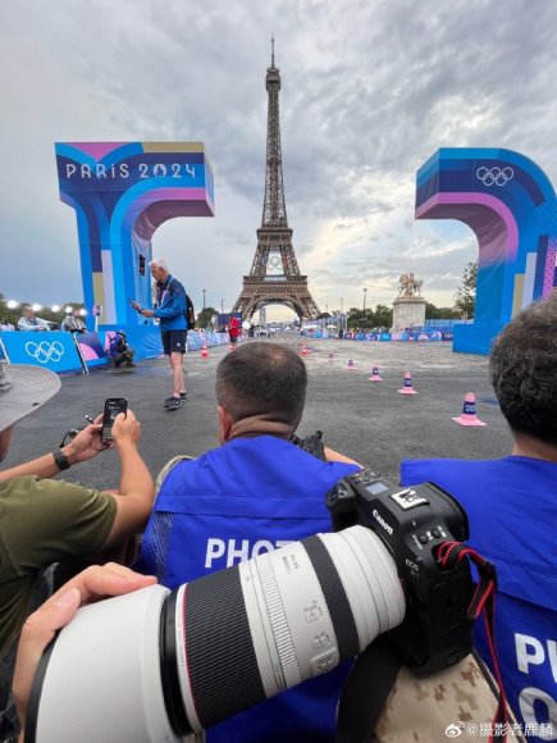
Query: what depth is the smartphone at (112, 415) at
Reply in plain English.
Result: In camera coordinates, the smartphone at (112, 415) has a depth of 45.5in.
